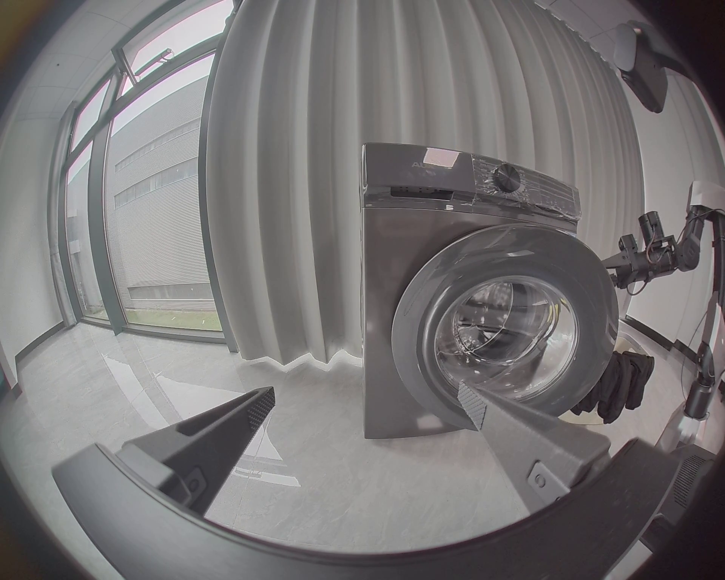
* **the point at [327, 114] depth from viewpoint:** 62 cm
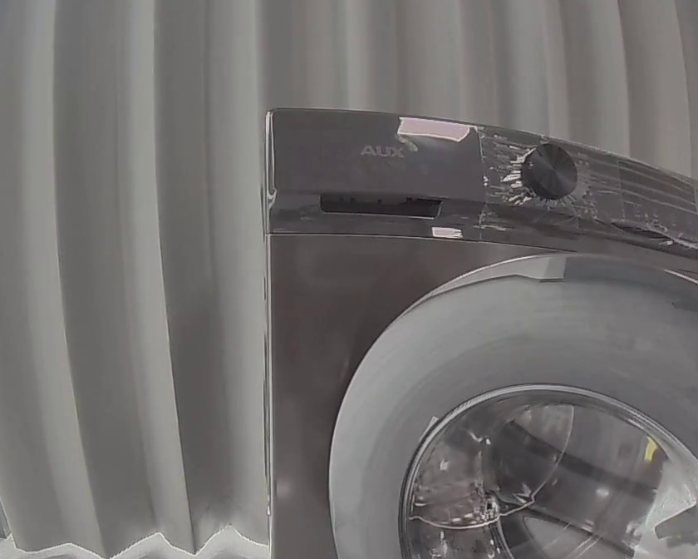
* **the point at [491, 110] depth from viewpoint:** 98 cm
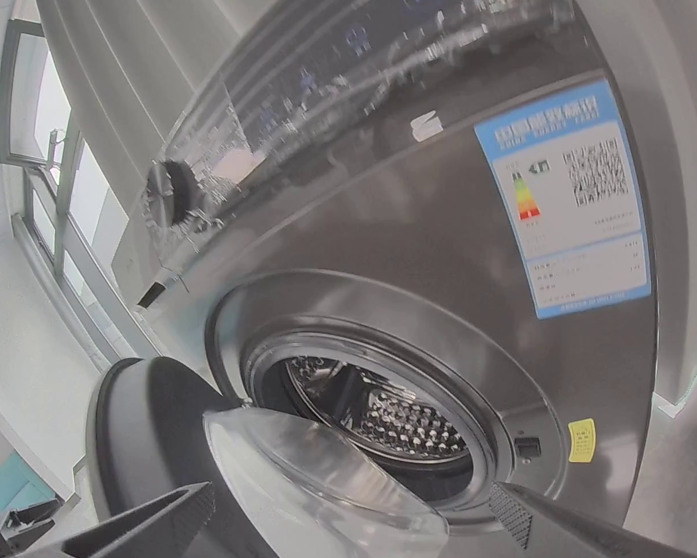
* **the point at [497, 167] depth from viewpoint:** 13 cm
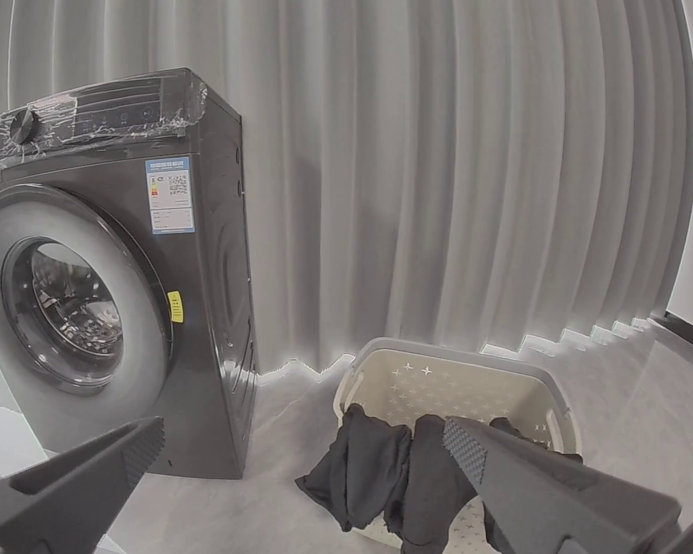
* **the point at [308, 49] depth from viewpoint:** 70 cm
